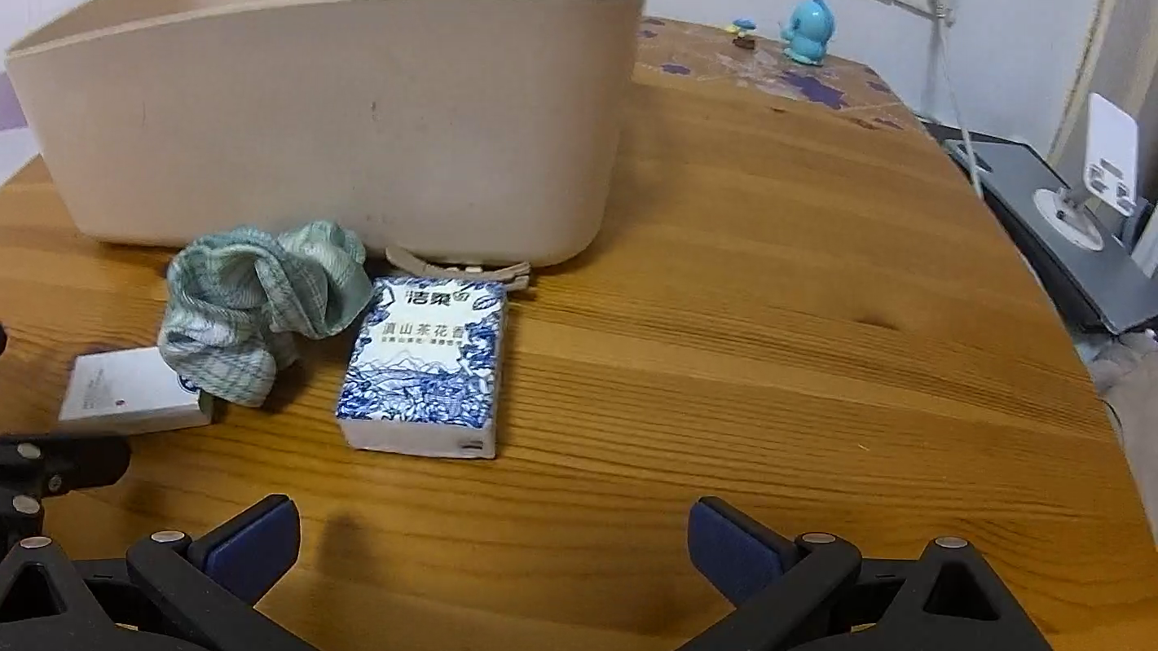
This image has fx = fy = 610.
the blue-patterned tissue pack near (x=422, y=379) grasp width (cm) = 4.9
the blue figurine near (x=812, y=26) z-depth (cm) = 48.1
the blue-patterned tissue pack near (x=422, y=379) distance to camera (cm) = 18.8
